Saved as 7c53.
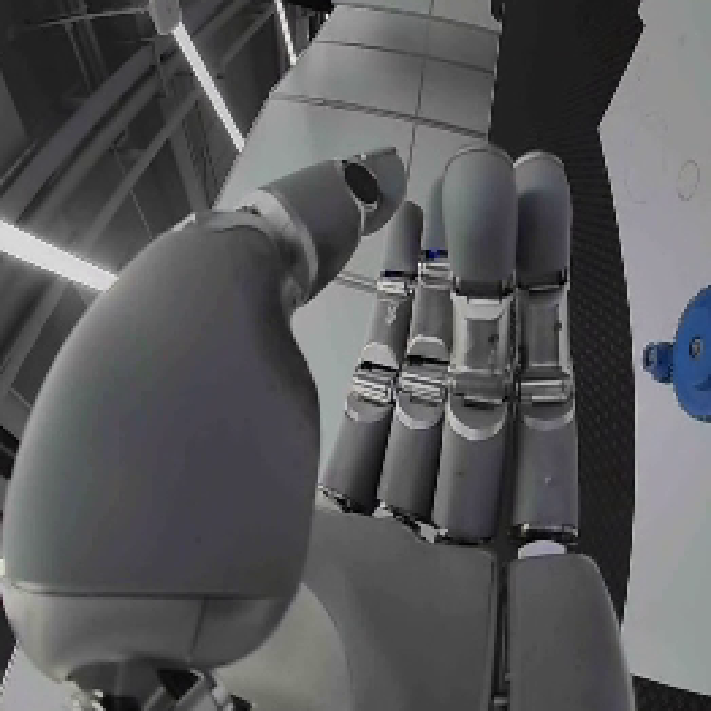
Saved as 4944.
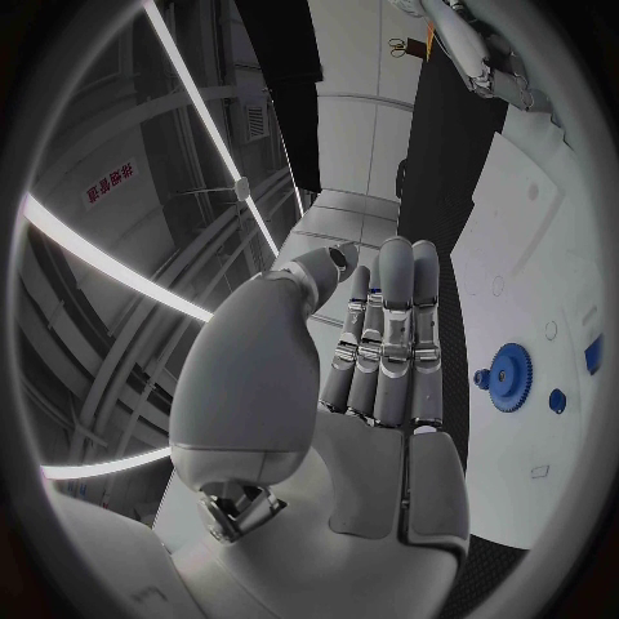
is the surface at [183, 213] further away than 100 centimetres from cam yes
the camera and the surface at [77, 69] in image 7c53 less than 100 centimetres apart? no
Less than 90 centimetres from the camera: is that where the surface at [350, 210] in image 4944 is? no
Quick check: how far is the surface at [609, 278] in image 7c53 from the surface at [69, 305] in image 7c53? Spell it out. two hundred sixty-one centimetres
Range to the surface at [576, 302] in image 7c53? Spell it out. thirty-two centimetres
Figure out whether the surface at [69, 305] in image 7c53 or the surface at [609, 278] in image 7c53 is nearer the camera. the surface at [609, 278] in image 7c53
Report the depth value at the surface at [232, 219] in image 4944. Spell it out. two hundred seventeen centimetres
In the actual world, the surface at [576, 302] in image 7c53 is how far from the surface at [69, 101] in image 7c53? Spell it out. two hundred seventy-four centimetres
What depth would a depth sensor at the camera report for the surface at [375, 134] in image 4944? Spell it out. one hundred twelve centimetres
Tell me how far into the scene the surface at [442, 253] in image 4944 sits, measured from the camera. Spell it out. thirty-two centimetres
